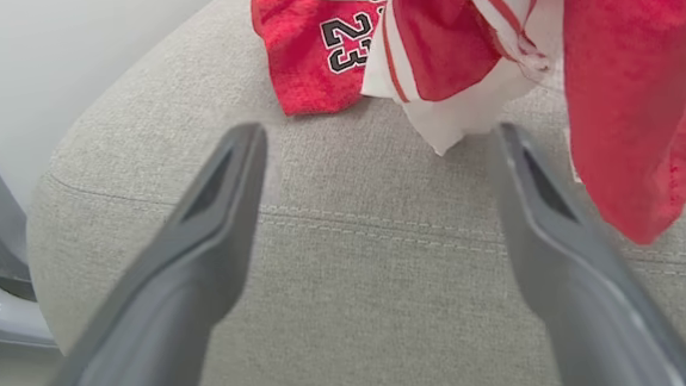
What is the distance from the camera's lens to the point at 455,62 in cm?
22.3

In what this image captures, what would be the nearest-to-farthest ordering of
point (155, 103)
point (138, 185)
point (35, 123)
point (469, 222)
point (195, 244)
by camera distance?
1. point (195, 244)
2. point (469, 222)
3. point (138, 185)
4. point (155, 103)
5. point (35, 123)

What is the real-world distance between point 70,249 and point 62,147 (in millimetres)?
83

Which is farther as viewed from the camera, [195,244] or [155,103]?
[155,103]

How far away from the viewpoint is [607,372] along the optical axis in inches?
2.50

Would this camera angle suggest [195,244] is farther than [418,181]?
No

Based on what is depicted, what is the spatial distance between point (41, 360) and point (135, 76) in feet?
1.40

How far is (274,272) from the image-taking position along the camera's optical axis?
0.34 meters

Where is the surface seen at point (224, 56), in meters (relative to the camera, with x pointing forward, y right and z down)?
(0.441, -0.089, -0.104)

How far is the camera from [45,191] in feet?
1.37

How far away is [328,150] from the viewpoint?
13.49 inches

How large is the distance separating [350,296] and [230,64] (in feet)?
0.66

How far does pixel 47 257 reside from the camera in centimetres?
41.9

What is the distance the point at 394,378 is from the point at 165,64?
0.965 ft

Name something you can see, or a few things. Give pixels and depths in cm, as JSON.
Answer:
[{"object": "seat", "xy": [407, 285], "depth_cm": 31.0}]

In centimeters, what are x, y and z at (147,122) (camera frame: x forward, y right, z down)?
(40.7, -13.3, -4.9)

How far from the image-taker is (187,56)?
46.1 centimetres

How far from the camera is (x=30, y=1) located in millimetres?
697
